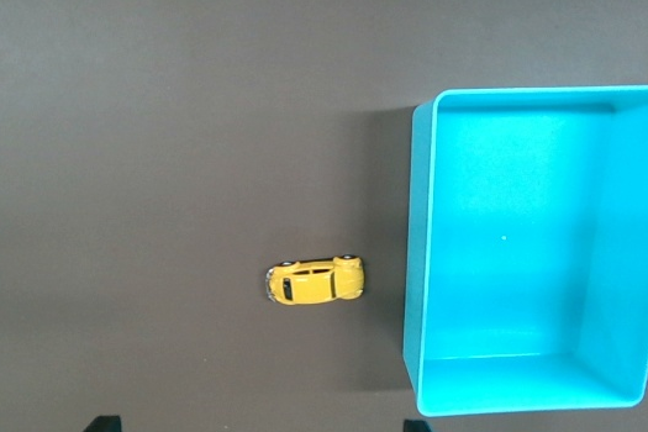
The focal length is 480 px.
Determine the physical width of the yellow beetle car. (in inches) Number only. 1.8
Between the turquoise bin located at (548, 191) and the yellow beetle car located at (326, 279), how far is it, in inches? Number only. 10.6
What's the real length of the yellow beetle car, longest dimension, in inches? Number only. 4.2
